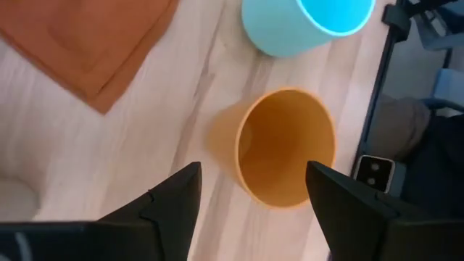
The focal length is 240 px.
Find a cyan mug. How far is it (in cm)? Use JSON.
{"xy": [291, 25], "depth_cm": 18.1}
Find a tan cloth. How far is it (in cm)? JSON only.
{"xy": [88, 39], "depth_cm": 18.2}
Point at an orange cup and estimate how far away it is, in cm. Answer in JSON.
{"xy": [272, 133], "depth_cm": 21.3}
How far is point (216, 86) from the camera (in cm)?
23.7
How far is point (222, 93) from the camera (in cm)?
24.0
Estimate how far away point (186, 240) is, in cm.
8.3
